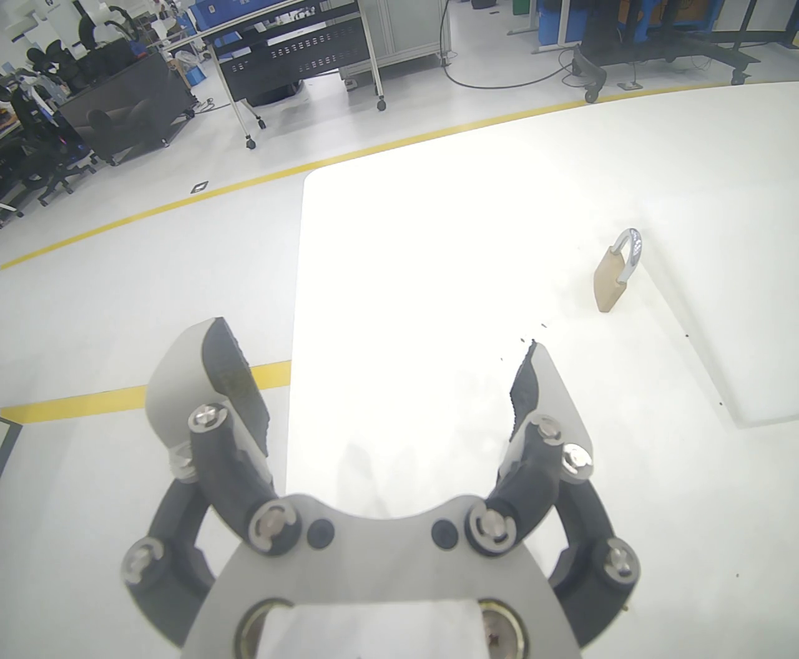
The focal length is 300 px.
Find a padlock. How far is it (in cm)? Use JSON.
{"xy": [612, 275], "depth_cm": 26.2}
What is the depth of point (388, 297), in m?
0.31
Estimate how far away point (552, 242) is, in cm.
30.6
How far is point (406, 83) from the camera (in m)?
2.48
